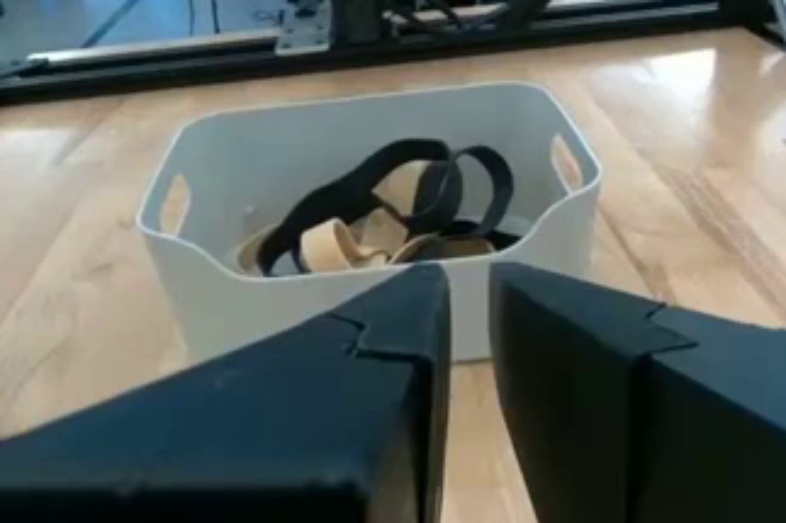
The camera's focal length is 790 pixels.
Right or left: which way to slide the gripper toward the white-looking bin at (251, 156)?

left

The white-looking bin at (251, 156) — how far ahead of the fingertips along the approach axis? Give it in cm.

31.2cm

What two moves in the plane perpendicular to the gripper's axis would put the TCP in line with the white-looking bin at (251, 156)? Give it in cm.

8.5cm to the left, 9.5cm down

